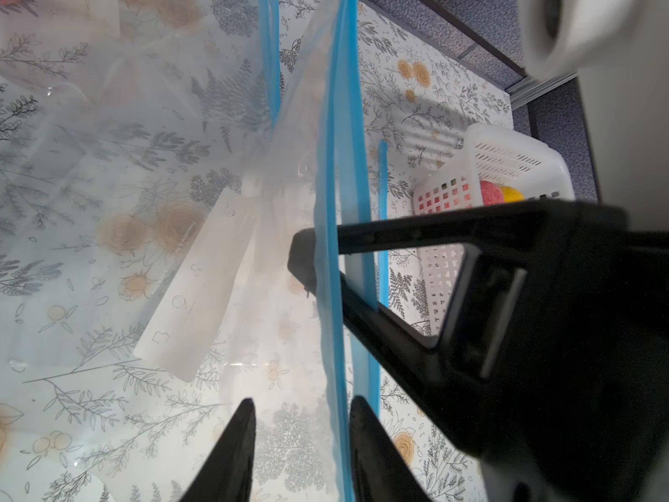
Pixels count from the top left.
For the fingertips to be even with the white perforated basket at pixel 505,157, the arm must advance 31.2 cm.
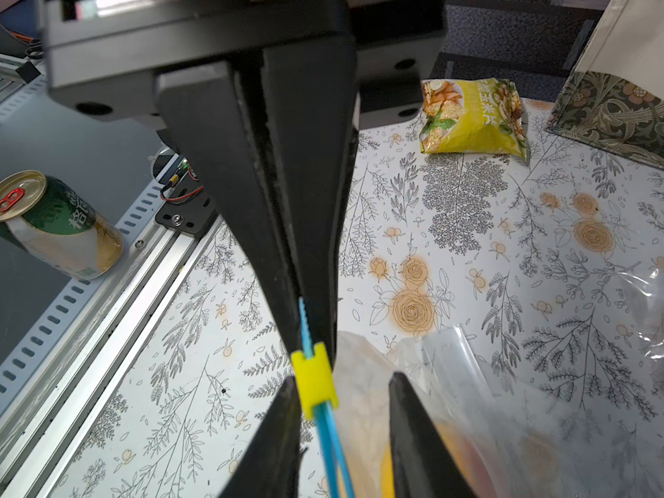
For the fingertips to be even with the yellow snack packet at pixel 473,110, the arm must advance 36.2 cm.
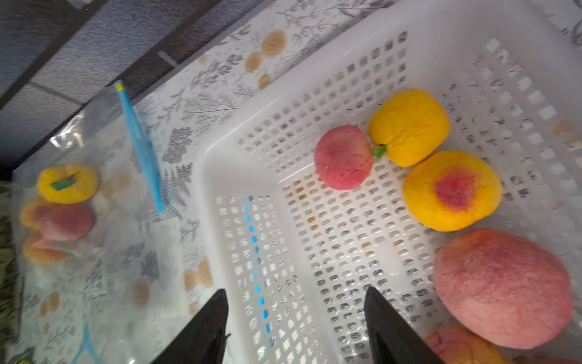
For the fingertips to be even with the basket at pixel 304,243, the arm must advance 13.4 cm.
